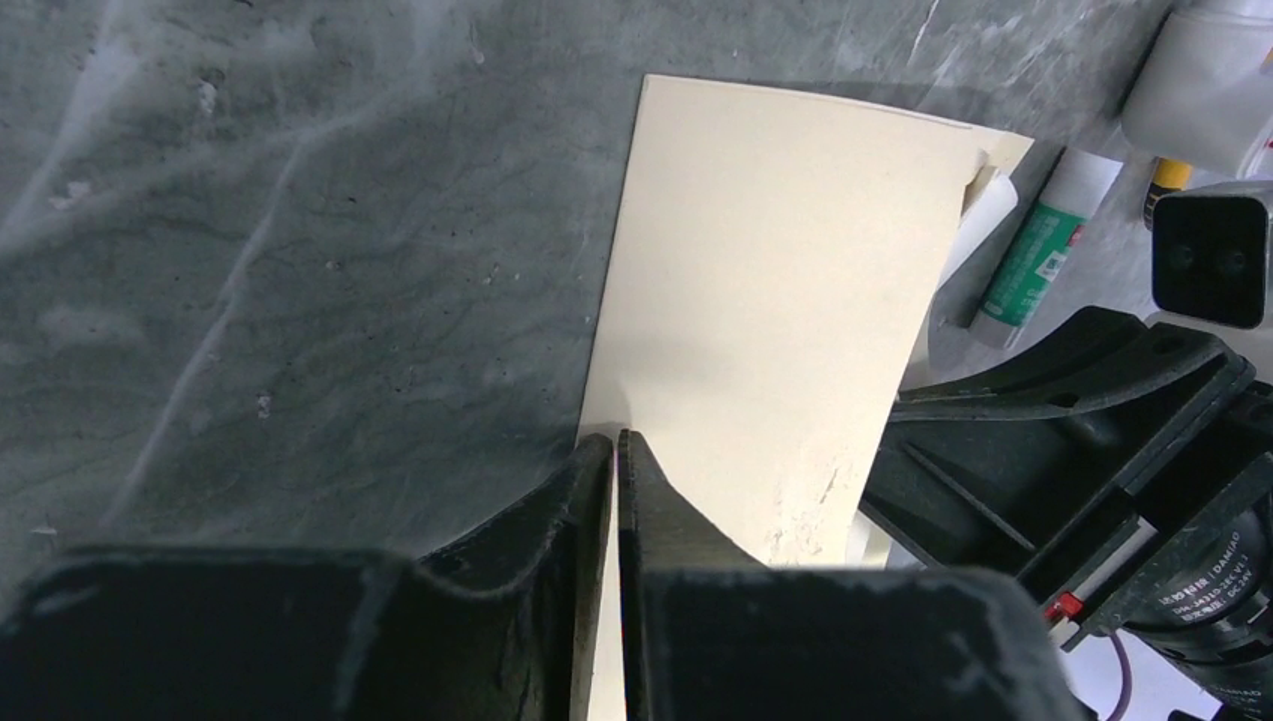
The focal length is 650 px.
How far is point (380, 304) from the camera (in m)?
0.10
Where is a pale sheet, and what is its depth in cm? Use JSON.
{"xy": [793, 188], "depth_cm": 14.0}
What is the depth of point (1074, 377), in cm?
19.4
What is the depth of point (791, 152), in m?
0.14
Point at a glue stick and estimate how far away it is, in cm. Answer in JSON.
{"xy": [1084, 173], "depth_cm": 23.6}
